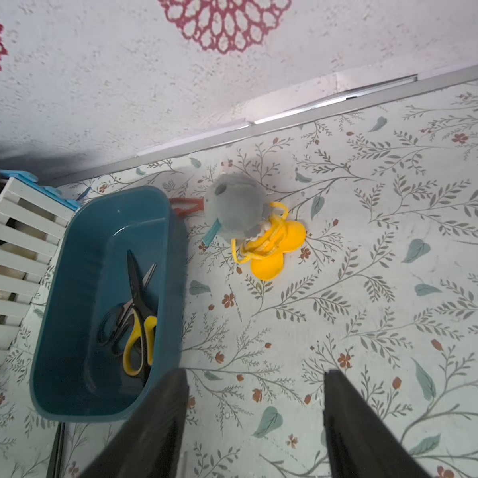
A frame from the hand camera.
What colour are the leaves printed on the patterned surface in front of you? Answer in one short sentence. The printed leaves are mostly grey-green.
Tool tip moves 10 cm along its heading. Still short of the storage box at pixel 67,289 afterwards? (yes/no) yes
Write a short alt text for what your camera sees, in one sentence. A teal bin holding scissors sits on a floral-patterned surface beside a small grey and yellow object.
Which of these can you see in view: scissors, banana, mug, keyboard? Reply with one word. Scissors
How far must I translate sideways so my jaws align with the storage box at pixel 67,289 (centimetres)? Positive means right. -24.5
